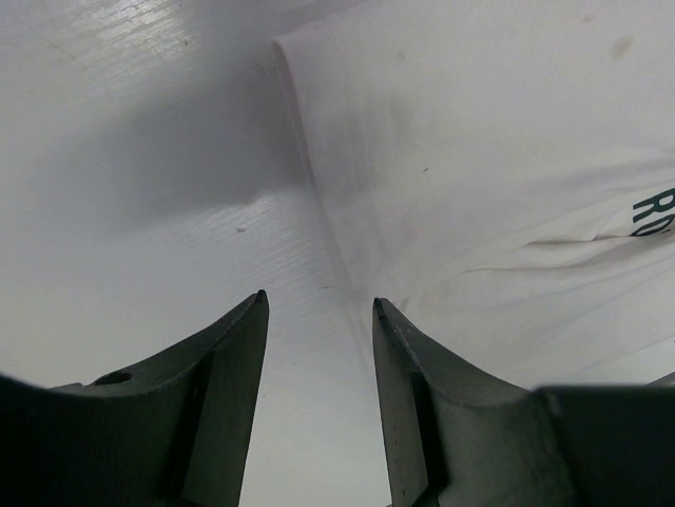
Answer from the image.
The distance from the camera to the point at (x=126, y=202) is 6.8 in.
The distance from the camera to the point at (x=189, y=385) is 2.9 in.
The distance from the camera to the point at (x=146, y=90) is 6.1 in.
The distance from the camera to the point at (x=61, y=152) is 6.2 in.
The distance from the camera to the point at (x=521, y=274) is 9.3 in.
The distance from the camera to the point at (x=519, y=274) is 9.3 in.
